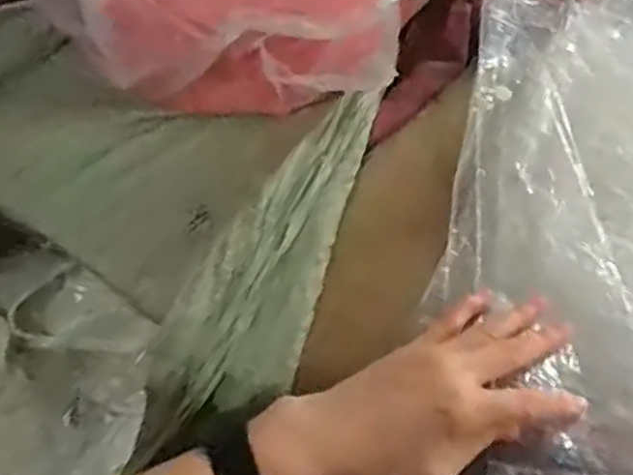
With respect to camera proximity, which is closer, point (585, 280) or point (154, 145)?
point (585, 280)

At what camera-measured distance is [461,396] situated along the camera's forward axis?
0.427 m

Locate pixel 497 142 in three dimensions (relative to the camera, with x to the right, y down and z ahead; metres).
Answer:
(0.147, -0.075, 0.553)

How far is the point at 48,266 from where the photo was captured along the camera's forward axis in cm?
85.8

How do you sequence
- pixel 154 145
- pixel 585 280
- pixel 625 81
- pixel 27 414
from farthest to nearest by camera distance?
pixel 27 414
pixel 154 145
pixel 625 81
pixel 585 280

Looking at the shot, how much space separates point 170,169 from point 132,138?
42 mm

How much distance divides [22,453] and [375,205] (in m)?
0.440

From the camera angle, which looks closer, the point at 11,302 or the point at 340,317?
the point at 340,317

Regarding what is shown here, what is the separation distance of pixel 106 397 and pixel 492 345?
18.29 inches

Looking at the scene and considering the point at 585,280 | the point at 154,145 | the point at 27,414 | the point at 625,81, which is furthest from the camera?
the point at 27,414

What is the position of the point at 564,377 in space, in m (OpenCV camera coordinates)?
(0.165, 0.093, 0.465)

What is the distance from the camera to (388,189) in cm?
56.5

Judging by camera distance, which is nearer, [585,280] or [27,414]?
[585,280]

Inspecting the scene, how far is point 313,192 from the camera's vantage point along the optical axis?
1.778ft

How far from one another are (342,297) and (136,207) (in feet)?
0.655

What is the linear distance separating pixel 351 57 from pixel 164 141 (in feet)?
0.589

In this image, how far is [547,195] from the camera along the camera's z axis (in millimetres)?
525

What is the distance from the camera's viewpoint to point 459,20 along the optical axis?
59.2cm

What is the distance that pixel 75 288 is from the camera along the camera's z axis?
33.69 inches

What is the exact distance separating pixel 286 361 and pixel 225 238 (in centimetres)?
9.4

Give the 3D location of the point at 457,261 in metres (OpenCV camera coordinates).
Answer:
(0.105, 0.018, 0.521)

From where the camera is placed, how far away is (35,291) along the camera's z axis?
84.4 centimetres

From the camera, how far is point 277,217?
20.84 inches
